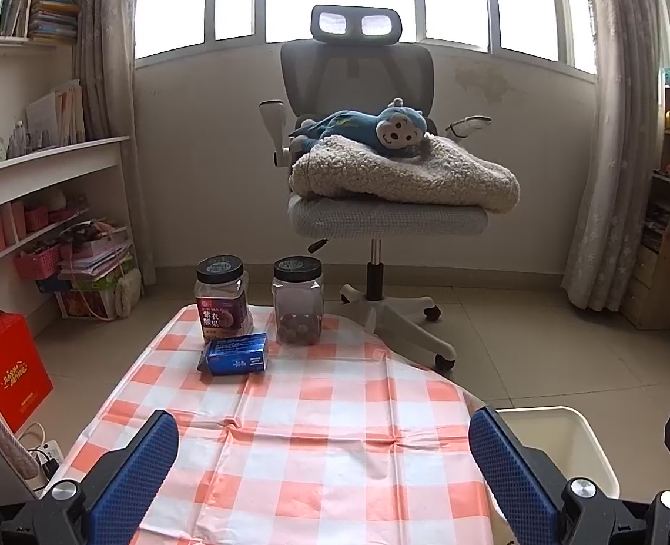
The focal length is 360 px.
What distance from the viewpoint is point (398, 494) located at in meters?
0.397

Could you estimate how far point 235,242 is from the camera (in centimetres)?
158.9

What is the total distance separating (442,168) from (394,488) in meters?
0.663

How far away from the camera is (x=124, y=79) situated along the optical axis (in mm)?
1194

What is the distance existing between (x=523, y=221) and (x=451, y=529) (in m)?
1.480

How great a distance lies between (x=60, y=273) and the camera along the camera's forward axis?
1.184m

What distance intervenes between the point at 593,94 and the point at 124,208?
2.236 metres

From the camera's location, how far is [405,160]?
2.720ft

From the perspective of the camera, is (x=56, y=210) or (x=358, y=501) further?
(x=56, y=210)

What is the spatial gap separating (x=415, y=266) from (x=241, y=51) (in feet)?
3.990

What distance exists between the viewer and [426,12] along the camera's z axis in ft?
4.092

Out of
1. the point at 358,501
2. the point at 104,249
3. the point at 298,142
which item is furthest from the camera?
the point at 104,249

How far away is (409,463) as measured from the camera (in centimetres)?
44.5

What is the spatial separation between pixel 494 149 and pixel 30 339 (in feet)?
6.160

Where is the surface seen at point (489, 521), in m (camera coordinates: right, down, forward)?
(0.200, 0.306, 0.347)

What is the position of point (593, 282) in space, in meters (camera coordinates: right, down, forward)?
(1.129, 0.010, 1.293)

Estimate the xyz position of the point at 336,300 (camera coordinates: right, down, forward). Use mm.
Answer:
(6, 115, 1494)

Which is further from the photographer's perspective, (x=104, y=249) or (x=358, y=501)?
(x=104, y=249)

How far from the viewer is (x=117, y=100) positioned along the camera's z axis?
1217mm

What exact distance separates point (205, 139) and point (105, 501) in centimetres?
157.4

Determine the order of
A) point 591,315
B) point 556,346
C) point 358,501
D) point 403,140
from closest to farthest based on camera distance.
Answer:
point 358,501, point 403,140, point 556,346, point 591,315

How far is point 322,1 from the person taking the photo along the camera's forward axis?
1.231 meters

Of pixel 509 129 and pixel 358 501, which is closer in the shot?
pixel 358 501
